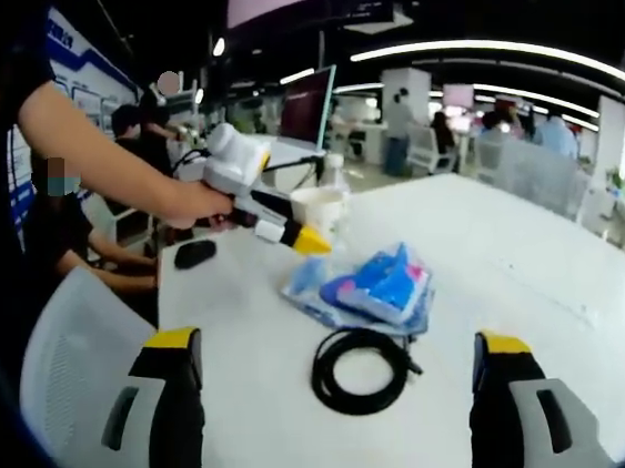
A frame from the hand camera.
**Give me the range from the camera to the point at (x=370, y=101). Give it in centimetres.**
436.6

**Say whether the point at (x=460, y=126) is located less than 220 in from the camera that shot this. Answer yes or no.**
Yes

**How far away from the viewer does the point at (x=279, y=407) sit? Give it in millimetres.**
196

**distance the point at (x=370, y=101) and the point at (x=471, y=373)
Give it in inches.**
206.7

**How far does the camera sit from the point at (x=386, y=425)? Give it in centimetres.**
16.7

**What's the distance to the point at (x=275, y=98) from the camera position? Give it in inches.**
177.2

